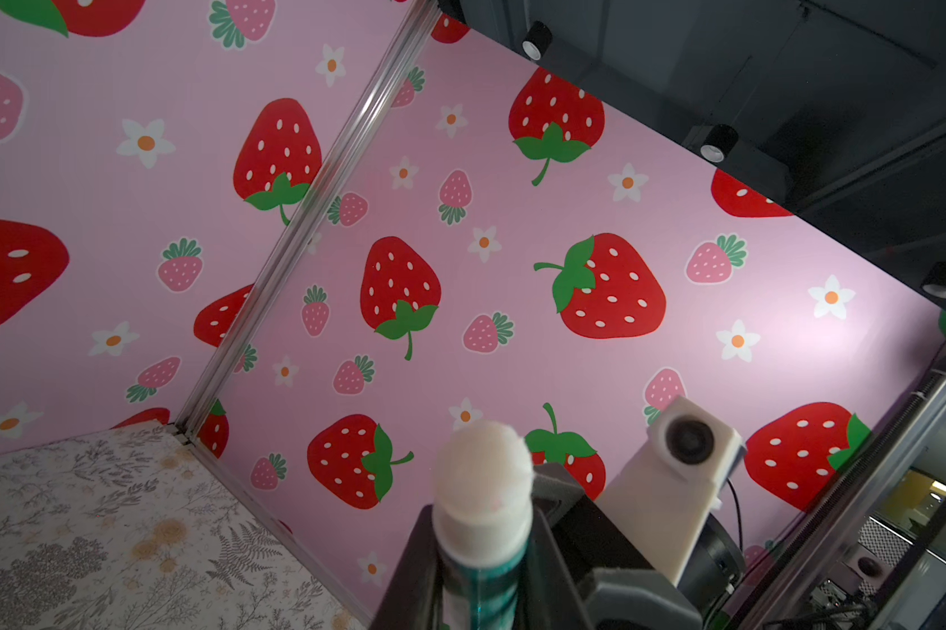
[INFO] the white cap real width (meters): 0.017
[INFO] the white cap distance from lens (meters): 0.064
